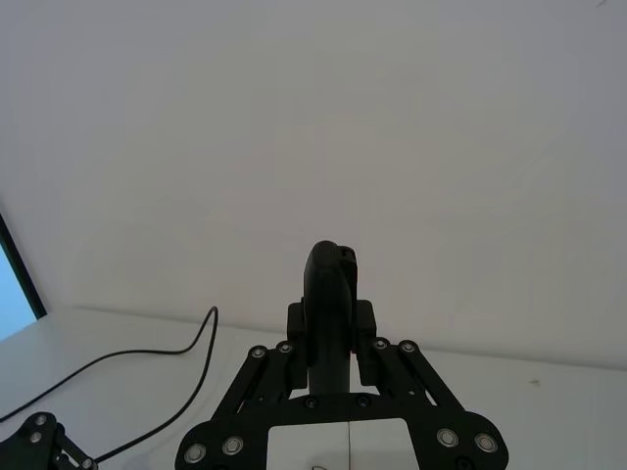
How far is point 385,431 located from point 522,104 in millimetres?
370

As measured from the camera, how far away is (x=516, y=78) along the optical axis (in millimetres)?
364

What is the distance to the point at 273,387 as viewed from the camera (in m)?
0.13

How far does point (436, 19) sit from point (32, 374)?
0.67m

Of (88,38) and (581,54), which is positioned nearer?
(581,54)

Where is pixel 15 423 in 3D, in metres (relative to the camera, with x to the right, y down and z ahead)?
(-0.351, 0.221, 0.447)

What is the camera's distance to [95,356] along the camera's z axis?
55.6 centimetres

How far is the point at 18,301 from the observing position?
75.5 cm

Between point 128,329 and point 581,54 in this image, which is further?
point 128,329

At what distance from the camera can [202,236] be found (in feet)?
1.84

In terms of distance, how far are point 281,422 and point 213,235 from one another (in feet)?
1.54

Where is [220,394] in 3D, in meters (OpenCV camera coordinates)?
(-0.115, 0.193, 0.465)

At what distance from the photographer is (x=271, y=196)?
49.9 centimetres

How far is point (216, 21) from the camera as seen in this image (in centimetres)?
42.6

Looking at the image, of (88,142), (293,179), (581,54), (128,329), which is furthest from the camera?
(128,329)

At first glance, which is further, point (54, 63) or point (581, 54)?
point (54, 63)

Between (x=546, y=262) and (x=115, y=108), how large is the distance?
57.0cm

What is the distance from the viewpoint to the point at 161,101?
48.9 centimetres

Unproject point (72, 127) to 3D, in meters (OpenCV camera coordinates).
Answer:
(-0.348, -0.154, 0.548)

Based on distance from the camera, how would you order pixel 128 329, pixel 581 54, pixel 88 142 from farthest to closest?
pixel 128 329, pixel 88 142, pixel 581 54

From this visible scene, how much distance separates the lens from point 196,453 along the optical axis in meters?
0.10

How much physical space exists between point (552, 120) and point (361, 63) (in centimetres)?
19.6

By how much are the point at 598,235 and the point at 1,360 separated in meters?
0.80
